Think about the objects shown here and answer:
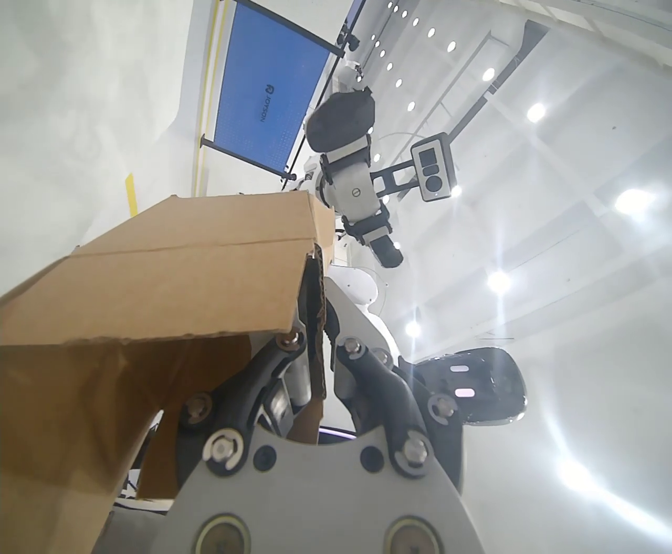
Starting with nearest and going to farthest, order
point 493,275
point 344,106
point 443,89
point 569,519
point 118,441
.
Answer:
point 118,441 → point 344,106 → point 569,519 → point 493,275 → point 443,89

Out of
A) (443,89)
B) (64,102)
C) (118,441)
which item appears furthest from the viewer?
(443,89)

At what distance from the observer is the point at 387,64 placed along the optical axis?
577.2 centimetres

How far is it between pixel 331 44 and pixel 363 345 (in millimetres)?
3136

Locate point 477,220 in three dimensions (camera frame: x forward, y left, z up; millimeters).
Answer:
(4434, -2811, 1099)

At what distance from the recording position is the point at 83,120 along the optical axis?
10.56 inches

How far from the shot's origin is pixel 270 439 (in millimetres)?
62

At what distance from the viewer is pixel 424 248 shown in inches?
201.73

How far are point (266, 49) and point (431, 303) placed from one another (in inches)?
181.06

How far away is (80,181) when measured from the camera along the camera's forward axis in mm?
304

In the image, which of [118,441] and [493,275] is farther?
[493,275]

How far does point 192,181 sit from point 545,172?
16.976 ft

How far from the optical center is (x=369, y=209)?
263 millimetres

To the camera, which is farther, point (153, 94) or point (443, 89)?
point (443, 89)

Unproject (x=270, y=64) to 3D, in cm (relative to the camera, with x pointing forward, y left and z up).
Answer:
(240.8, 50.4, 216.6)

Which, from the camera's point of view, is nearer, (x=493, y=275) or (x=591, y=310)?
(x=591, y=310)

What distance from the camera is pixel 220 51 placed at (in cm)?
233.4

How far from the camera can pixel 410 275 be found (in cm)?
528.1

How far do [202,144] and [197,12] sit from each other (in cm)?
146.6

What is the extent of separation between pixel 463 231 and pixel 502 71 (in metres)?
2.824

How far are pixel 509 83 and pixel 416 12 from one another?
2.893m

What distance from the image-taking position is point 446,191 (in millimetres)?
277

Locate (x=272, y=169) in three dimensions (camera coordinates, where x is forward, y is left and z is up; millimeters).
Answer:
(3338, 647, 1498)
